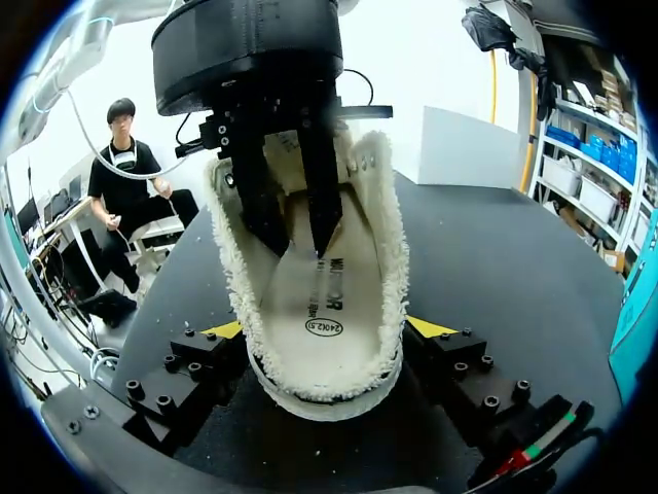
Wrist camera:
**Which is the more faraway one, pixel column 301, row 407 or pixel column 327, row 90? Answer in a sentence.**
When pixel column 301, row 407 and pixel column 327, row 90 are compared by camera distance, the farther is pixel column 327, row 90.

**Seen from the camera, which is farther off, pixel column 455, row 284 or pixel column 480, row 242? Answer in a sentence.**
Of pixel column 455, row 284 and pixel column 480, row 242, the one farther from the camera is pixel column 480, row 242.

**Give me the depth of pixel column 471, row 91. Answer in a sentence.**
The depth of pixel column 471, row 91 is 120.0 centimetres.

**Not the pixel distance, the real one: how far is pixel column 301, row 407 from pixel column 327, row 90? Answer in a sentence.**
A straight line from pixel column 301, row 407 to pixel column 327, row 90 would be 14.7 centimetres long.

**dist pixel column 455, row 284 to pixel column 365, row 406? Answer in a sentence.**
In the real scene, pixel column 455, row 284 and pixel column 365, row 406 are separated by 12.5 centimetres, point to point.

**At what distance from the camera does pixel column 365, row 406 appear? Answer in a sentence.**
The z-distance from the camera to pixel column 365, row 406 is 6.8 centimetres.

